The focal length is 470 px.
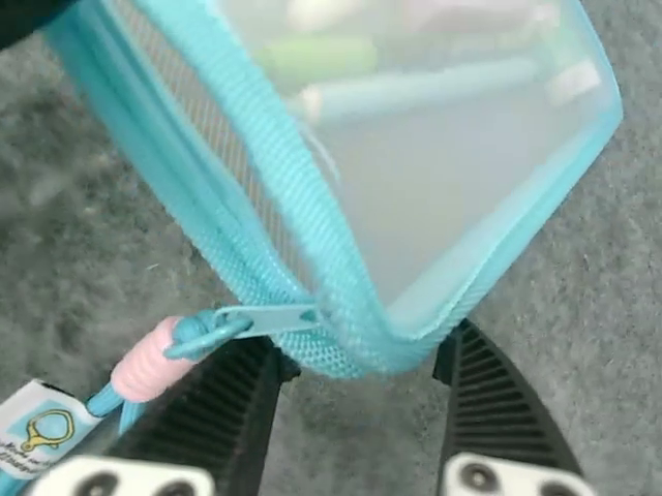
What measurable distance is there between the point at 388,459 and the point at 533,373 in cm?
7.9

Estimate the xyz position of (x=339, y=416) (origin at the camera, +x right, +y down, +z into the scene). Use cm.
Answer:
(-0.1, 6.6, 18.3)

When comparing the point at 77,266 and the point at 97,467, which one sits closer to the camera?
the point at 97,467

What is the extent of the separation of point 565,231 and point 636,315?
0.197ft

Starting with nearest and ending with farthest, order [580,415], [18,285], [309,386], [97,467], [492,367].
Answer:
[97,467]
[492,367]
[18,285]
[309,386]
[580,415]

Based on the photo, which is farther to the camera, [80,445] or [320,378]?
[320,378]

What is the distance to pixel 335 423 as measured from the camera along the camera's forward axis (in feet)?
0.597

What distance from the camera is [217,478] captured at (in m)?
0.079

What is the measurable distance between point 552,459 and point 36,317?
154 millimetres

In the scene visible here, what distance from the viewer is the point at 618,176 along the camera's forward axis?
0.244 metres

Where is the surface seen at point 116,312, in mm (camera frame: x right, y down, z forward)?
(-77, 22, 160)

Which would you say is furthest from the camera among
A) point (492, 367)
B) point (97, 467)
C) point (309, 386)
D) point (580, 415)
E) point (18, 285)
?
point (580, 415)

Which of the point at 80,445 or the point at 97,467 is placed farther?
the point at 80,445

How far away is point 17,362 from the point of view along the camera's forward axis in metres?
0.149

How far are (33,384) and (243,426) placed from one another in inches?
3.88

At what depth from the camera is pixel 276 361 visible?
0.116 m

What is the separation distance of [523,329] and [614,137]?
0.385ft

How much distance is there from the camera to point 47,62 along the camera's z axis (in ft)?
0.522

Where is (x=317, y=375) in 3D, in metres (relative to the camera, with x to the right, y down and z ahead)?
(-0.010, 0.050, 0.182)

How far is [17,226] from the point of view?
152 mm

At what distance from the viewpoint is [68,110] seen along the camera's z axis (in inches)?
6.31

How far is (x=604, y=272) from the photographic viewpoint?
0.768ft
